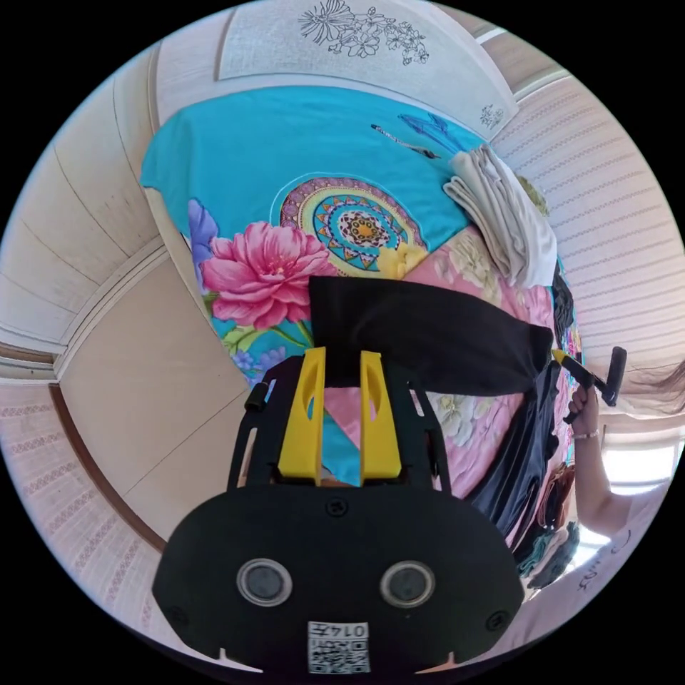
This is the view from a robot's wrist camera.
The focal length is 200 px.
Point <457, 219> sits 355 mm from the camera.
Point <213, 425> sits 719 mm from the camera.
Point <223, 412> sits 747 mm from the camera.
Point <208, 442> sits 696 mm from the camera.
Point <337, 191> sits 238 mm from the camera.
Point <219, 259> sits 173 mm from the camera.
